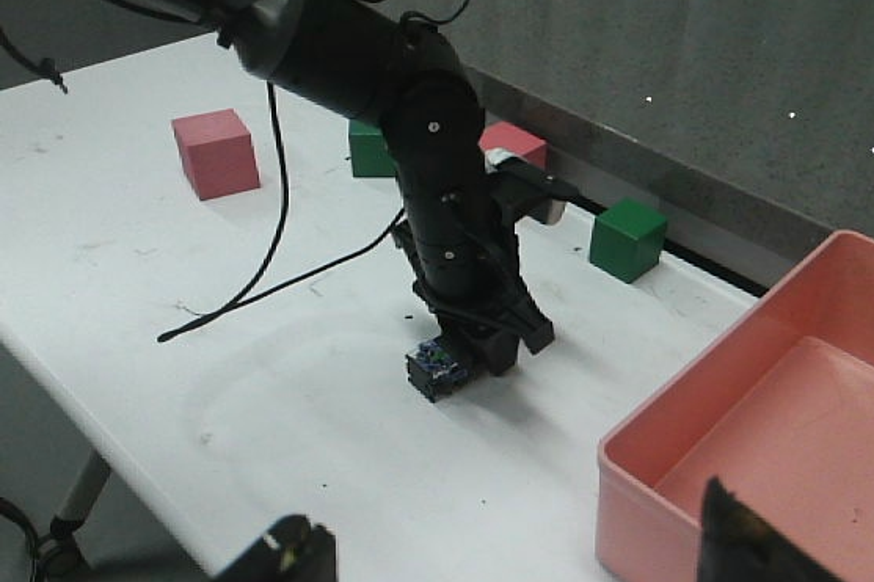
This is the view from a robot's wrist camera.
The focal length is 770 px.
Q1. Which side of the image centre is crowded by the pink bin at [844, 407], right or left?
A1. Right

Q2. Suppose the green cube at [630, 231] gets flicked horizontally so it crosses the whole picture before leaving. Does it go left or right?
A2. Left

